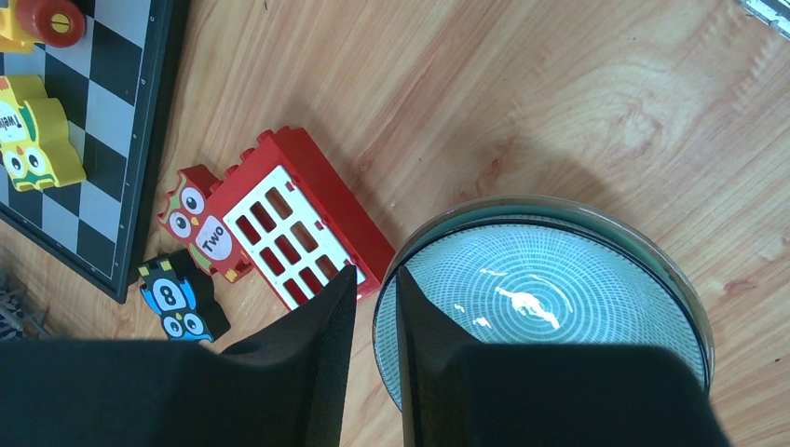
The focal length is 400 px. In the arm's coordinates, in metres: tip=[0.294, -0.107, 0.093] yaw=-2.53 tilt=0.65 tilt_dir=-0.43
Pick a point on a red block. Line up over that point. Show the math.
Red block: pixel (298, 214)
Spot straight below the gripper: (431, 216)
Gap right in the picture ≈ -0.060 m
Gap up in the picture ≈ 0.004 m
Picture right, in the arm's axes = (cos(yaw), sin(yaw)) = (cos(-2.53), sin(-2.53)) = (-0.819, -0.574)
Picture up, in the arm's axes = (-sin(yaw), cos(yaw)) = (0.574, -0.819)
Move = gap right × picture right + gap up × picture up = -0.060 × (-0.819, -0.574) + 0.004 × (0.574, -0.819) = (0.051, 0.031) m
Target = tip + move = (0.294, -0.107) + (0.051, 0.031) = (0.345, -0.076) m
Length of the move = √(0.051² + 0.031²) = 0.060 m
Lined up before the move (within 0.02 m)? 0.060 ≥ 0.02, so no
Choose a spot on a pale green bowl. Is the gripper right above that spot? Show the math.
Pale green bowl: pixel (550, 298)
Spot straight below the gripper: (431, 216)
Gap right in the picture ≈ 0.061 m
Gap up in the picture ≈ -0.006 m
Picture right, in the arm's axes = (cos(yaw), sin(yaw)) = (cos(-2.53), sin(-2.53)) = (-0.819, -0.574)
Picture up, in the arm's axes = (-sin(yaw), cos(yaw)) = (0.574, -0.819)
Move = gap right × picture right + gap up × picture up = 0.061 × (-0.819, -0.574) + (-0.006) × (0.574, -0.819) = (-0.053, -0.030) m
Target = tip + move = (0.294, -0.107) + (-0.053, -0.030) = (0.241, -0.137) m
Length of the move = √((-0.053)² + (-0.030)²) = 0.061 m
Lined up (within 0.02 m)? 0.061 ≥ 0.02, so no
